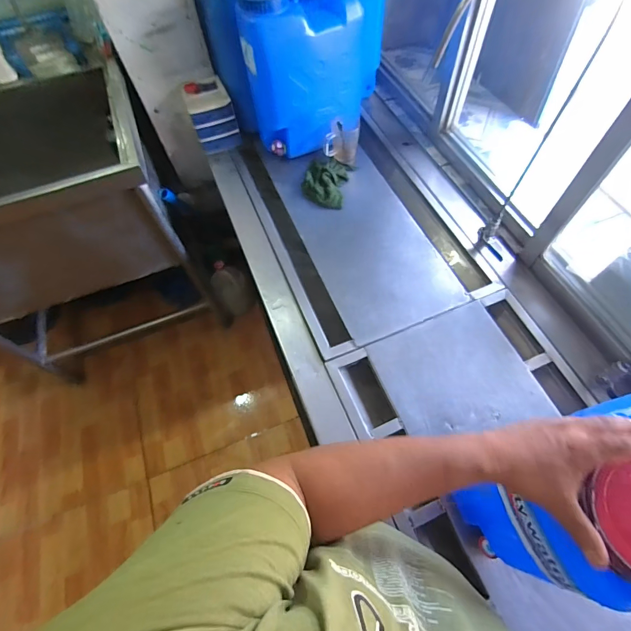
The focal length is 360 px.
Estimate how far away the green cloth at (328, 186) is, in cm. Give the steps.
Endpoints: (327, 158), (327, 209)
Real span ≈ 16.0 cm
Span in the image = 209 - 158 = 51 px
Distance from the camera = focal length * real span / span in the image = 360 * 16.0 / 51 = 112.9 cm
